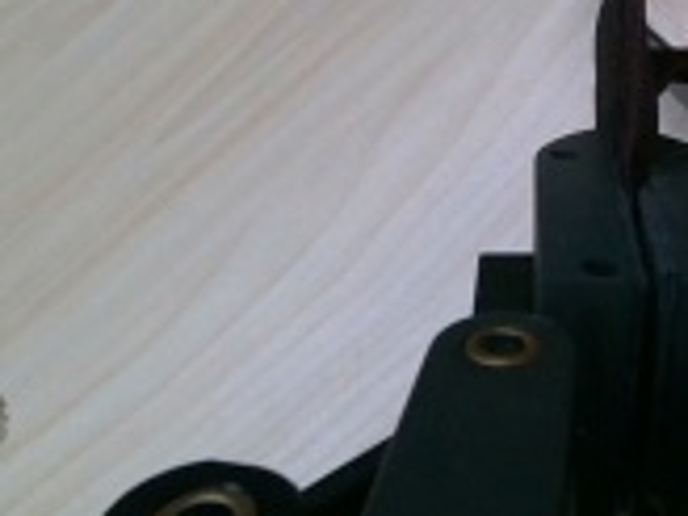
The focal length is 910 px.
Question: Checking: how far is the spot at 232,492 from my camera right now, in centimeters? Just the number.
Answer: 6.7

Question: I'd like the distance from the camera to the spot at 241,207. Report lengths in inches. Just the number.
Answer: 12.0

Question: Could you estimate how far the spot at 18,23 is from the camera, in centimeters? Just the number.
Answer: 36.6

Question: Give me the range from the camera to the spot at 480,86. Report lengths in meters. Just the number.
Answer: 0.283

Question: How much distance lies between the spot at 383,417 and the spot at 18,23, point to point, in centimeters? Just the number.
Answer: 21.0

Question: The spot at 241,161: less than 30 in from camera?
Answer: yes

